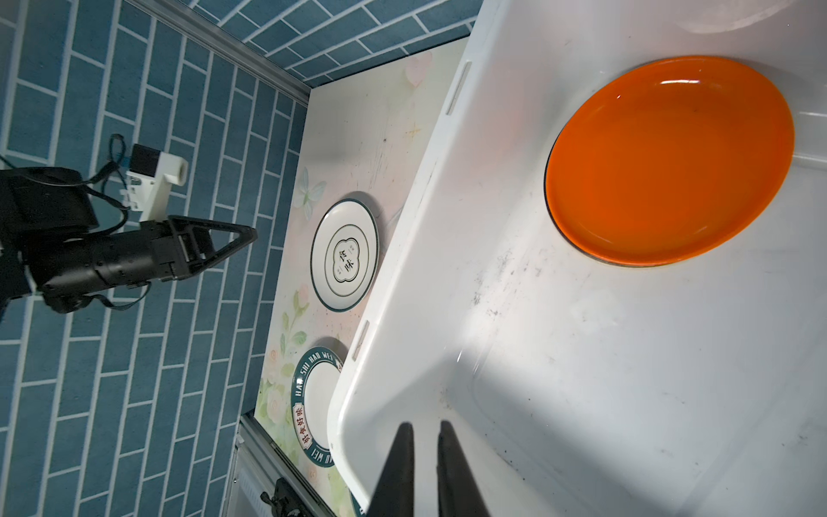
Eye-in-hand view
moving the gripper 90 millimeters forward: do the fingertips end up short of the smooth white plastic bin at (630, 392)? Format: JSON
=> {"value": true}
How should the orange plate at (670, 158) be displaced, using the camera's left/right, up/down and forward/back directions, so that it sits where the smooth white plastic bin at (630, 392) is? Report lengths in millimetres. Use signs: + is right and up and forward. Format: JSON
=> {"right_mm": -18, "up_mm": -183, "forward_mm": 20}
